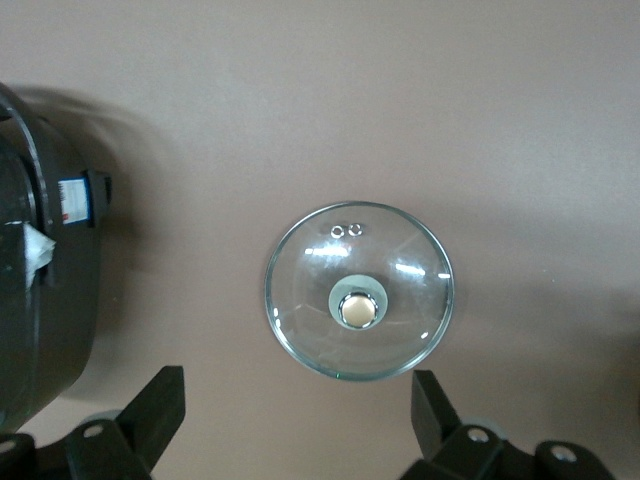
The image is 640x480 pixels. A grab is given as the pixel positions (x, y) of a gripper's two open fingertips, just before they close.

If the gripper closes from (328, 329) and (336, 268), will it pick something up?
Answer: No

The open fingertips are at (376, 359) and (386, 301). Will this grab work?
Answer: No

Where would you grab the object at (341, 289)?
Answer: [[357, 333], [358, 268]]

